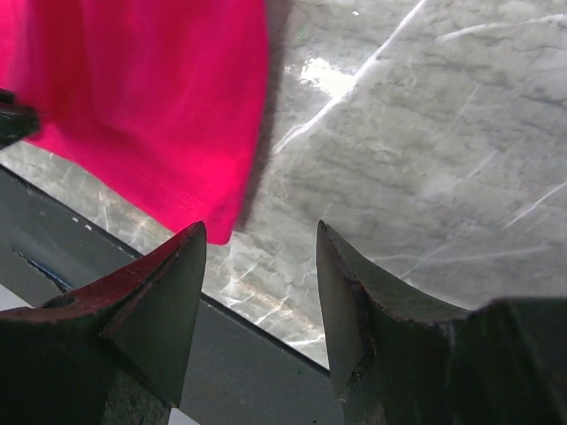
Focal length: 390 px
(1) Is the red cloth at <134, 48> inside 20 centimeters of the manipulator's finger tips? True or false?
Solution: true
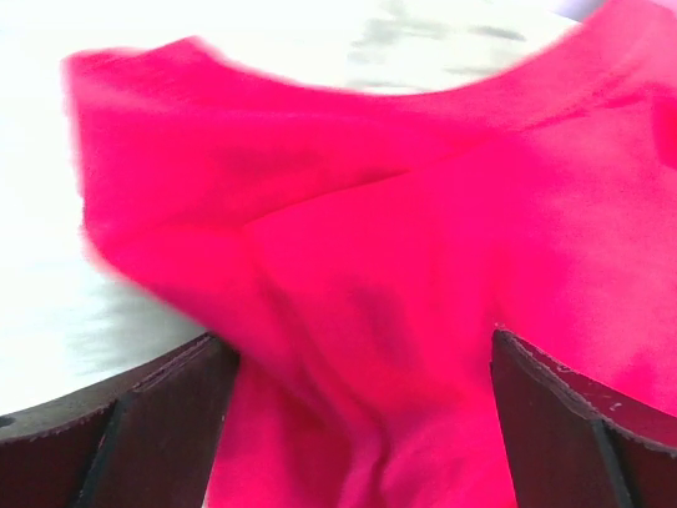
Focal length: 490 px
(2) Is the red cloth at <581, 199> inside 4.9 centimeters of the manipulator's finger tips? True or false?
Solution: false
